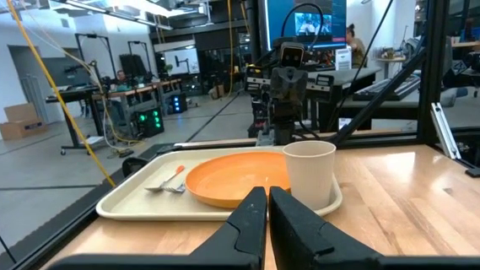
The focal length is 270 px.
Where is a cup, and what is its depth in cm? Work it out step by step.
Position in the image: (316, 163)
Edge pixels: (288, 175), (331, 175)
Size in pixels = 331 - 288 = 43 px
Actual size ~ 6.8 cm
Distance = focal length * actual size / size in pixels = 270 * 6.8 / 43 = 42.7 cm
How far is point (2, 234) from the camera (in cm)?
225.9
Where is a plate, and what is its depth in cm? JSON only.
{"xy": [223, 180], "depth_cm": 60.9}
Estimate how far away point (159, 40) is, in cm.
569.6
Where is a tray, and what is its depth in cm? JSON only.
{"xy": [129, 203], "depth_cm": 56.1}
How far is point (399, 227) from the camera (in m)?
0.387
